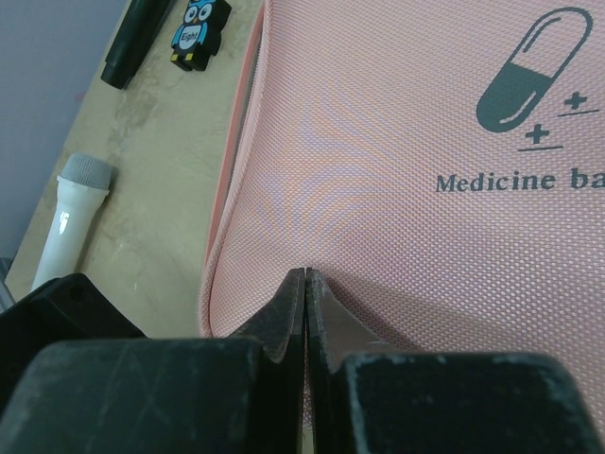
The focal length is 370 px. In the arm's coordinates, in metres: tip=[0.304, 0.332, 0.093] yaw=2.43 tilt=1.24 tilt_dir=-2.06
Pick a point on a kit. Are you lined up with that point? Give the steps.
Kit: at (378, 189)
Spot straight below the gripper: (306, 277)
Offset right in the image ≈ 0.033 m
Offset up in the image ≈ 0.030 m
Image right, in the arm's axes = (cos(yaw), sin(yaw)) = (cos(2.43), sin(2.43)) = (-0.757, 0.653)
Image up, in the arm's axes = (-sin(yaw), cos(yaw)) = (-0.653, -0.757)
Move = offset right · image right + offset up · image up = 0.033 · (-0.757, 0.653) + 0.030 · (-0.653, -0.757) = (-0.045, -0.001) m
Target = tip + move = (0.304, 0.332) + (-0.045, -0.001) = (0.259, 0.331) m
Length of the move = √((-0.045)² + (-0.001)²) = 0.045 m
Lined up (within 0.02 m)? 0.045 ≥ 0.02, so no
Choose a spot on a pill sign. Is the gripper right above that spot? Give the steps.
Pill sign: at (529, 81)
Spot straight below the gripper: (306, 277)
Offset right in the image ≈ 0.087 m
Offset up in the image ≈ 0.057 m
Image right, in the arm's axes = (cos(yaw), sin(yaw)) = (cos(2.43), sin(2.43)) = (-0.757, 0.653)
Image up, in the arm's axes = (-sin(yaw), cos(yaw)) = (-0.653, -0.757)
Move = offset right · image right + offset up · image up = 0.087 · (-0.757, 0.653) + 0.057 · (-0.653, -0.757) = (-0.103, 0.014) m
Target = tip + move = (0.304, 0.332) + (-0.103, 0.014) = (0.201, 0.346) m
Length of the move = √((-0.103)² + 0.014²) = 0.104 m
Lined up (within 0.02 m)? 0.104 ≥ 0.02, so no
